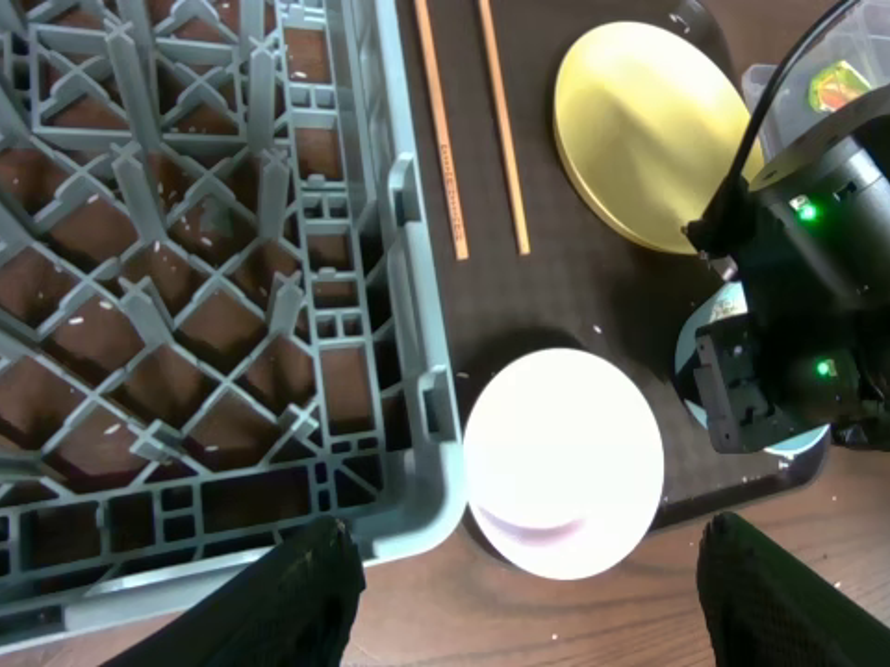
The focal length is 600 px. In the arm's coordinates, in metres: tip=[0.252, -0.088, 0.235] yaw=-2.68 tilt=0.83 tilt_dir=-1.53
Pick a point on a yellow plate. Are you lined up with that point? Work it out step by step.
Yellow plate: pixel (649, 110)
Going straight down, the gripper lands at: (321, 517)
Gap right in the picture ≈ 0.205 m
Gap up in the picture ≈ 0.296 m
Picture right, in the arm's axes = (cos(yaw), sin(yaw)) = (cos(-2.68), sin(-2.68)) = (-0.895, -0.445)
Picture up, in the arm's axes = (-sin(yaw), cos(yaw)) = (0.445, -0.895)
Move = gap right * picture right + gap up * picture up = 0.205 * (-0.895, -0.445) + 0.296 * (0.445, -0.895) = (-0.052, -0.356) m
Goal = tip + move = (0.252, -0.088) + (-0.052, -0.356) = (0.200, -0.444) m
Distance to move = sqrt((-0.052)^2 + (-0.356)^2) = 0.360 m
Lined up (within 0.02 m)? 0.360 >= 0.02, so no
